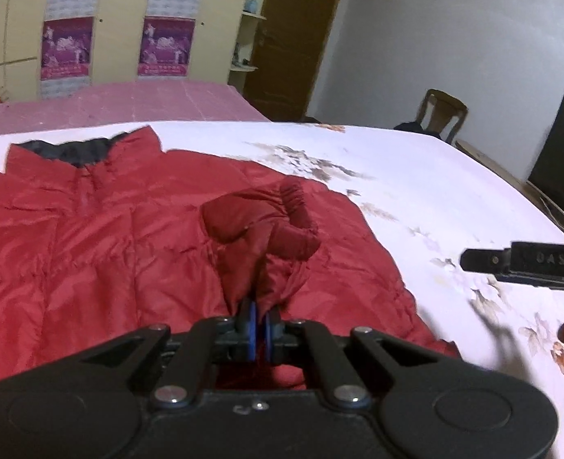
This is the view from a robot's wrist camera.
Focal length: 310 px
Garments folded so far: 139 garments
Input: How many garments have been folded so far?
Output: So far, 139 garments have been folded.
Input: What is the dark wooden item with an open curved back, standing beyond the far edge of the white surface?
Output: A wooden chair
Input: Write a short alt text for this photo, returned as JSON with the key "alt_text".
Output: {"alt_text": "A black gripper pinching up a fold of a red padded jacket on a white floral sheet"}
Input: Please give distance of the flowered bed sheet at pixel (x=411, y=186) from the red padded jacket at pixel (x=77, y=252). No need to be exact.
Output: 486 mm
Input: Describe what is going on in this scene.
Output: A black two-fingered gripper reaches in from the bottom of the view and holds a bunched-up part of a red padded garment. The garment lies on a white sheet with a floral pattern. Behind it are a pink surface, a brown door, a dark chair and pale walls with two purple-pink printed panels.
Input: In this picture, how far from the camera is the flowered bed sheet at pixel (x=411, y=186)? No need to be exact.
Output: 486 mm
